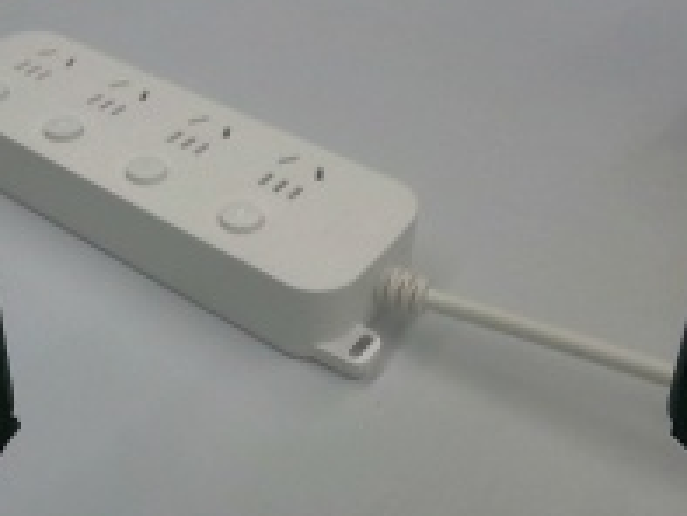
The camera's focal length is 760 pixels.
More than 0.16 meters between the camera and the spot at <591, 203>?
Yes.
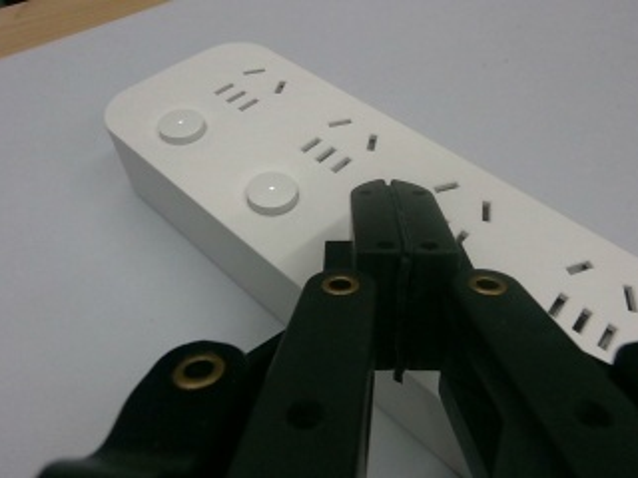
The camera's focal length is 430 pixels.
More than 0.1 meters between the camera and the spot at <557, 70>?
Yes.
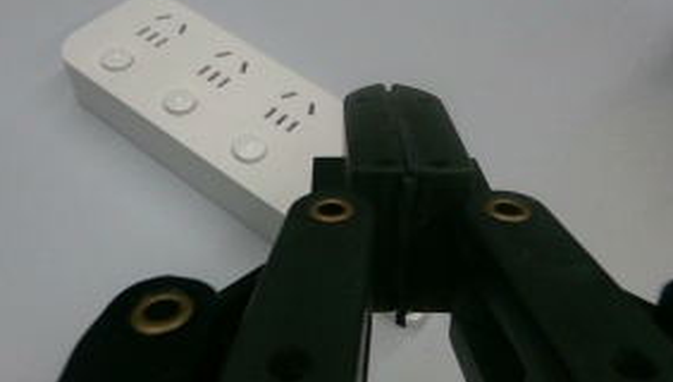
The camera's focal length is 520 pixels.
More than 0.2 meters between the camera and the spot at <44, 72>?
Yes.
